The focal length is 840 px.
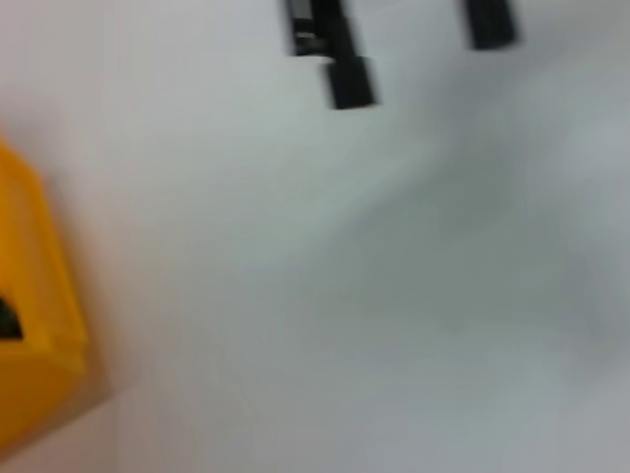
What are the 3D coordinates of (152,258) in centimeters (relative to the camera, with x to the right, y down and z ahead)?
(-8.0, 1.1, 41.5)

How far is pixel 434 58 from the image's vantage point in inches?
15.98

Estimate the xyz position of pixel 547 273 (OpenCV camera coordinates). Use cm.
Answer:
(9.3, 1.5, 33.7)

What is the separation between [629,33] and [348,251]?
0.157 meters

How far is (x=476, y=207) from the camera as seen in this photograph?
1.187 ft

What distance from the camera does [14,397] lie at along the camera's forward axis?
0.364 m

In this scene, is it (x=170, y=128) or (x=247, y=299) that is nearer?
(x=247, y=299)

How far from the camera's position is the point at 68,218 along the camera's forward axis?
44.7 cm

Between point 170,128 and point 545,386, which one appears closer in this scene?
point 545,386

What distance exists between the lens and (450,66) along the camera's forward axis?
400 millimetres

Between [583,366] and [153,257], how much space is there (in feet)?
0.684

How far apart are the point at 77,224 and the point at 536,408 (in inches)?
9.98

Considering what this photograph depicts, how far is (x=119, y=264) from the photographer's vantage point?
1.380 feet

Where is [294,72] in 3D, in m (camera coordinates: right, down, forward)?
(-0.011, -0.085, 0.435)

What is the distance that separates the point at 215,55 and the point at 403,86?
0.378ft

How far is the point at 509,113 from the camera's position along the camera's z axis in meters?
0.377

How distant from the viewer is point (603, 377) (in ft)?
1.024

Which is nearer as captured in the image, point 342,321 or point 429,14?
point 342,321

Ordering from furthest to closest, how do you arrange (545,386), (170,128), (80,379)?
1. (170,128)
2. (80,379)
3. (545,386)

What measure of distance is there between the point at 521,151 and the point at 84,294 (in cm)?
22.2

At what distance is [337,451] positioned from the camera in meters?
0.337

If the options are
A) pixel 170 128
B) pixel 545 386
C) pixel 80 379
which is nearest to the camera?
pixel 545 386

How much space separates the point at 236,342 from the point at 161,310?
4.5 centimetres
